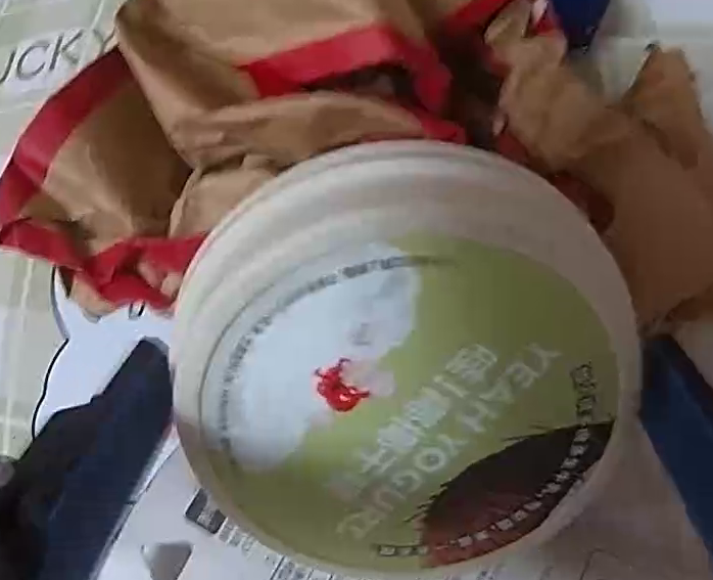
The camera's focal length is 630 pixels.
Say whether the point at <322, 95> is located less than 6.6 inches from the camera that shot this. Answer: yes
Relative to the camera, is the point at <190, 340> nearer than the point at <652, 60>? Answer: yes
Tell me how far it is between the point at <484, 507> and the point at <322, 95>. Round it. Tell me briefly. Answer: Close to 3 inches.
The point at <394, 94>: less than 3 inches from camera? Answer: no
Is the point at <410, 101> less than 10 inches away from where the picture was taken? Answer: yes
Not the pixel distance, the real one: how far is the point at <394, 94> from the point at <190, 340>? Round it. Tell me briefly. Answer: Looks like 2 inches.
